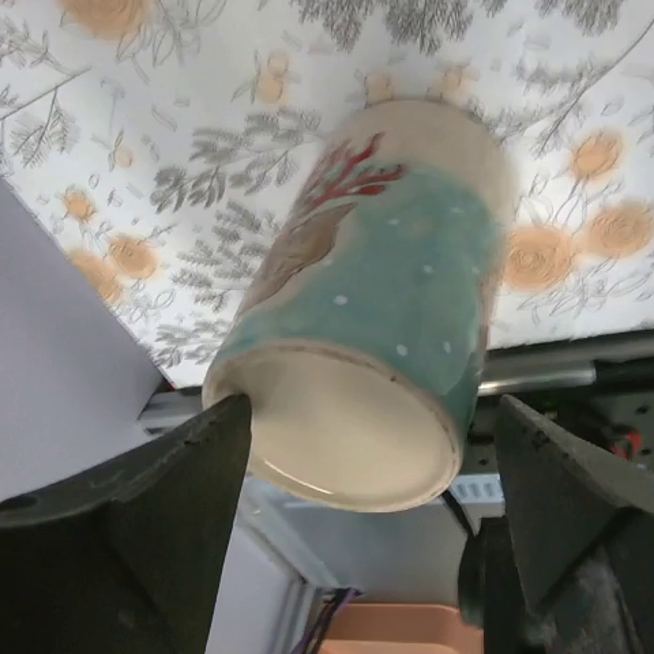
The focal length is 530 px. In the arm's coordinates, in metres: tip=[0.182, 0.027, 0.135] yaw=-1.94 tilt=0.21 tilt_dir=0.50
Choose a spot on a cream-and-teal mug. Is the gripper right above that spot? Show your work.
Cream-and-teal mug: at (354, 348)
Spot straight below the gripper: (369, 400)
Gap right in the picture ≈ -0.003 m
Gap up in the picture ≈ 0.029 m
Picture right, in the arm's axes = (cos(yaw), sin(yaw)) = (cos(-1.94), sin(-1.94)) = (-0.361, -0.933)
Picture up, in the arm's axes = (-sin(yaw), cos(yaw)) = (0.933, -0.361)
Move = gap right × picture right + gap up × picture up = -0.003 × (-0.361, -0.933) + 0.029 × (0.933, -0.361) = (0.028, -0.008) m
New position = tip + move = (0.182, 0.027) + (0.028, -0.008) = (0.210, 0.019) m
Distance to move = √(0.028² + (-0.008)²) = 0.029 m
Lined up (within 0.02 m)? 0.029 ≥ 0.02, so no
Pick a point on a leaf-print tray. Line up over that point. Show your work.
Leaf-print tray: at (154, 128)
Spot straight below the gripper: (369, 400)
Gap right in the picture ≈ -0.126 m
Gap up in the picture ≈ 0.019 m
Picture right, in the arm's axes = (cos(yaw), sin(yaw)) = (cos(-1.94), sin(-1.94)) = (-0.361, -0.933)
Picture up, in the arm's axes = (-sin(yaw), cos(yaw)) = (0.933, -0.361)
Move = gap right × picture right + gap up × picture up = -0.126 × (-0.361, -0.933) + 0.019 × (0.933, -0.361) = (0.063, 0.111) m
New position = tip + move = (0.182, 0.027) + (0.063, 0.111) = (0.245, 0.138) m
Distance to move = √(0.063² + 0.111²) = 0.128 m
Lined up already (within 0.02 m)? 0.128 ≥ 0.02, so no
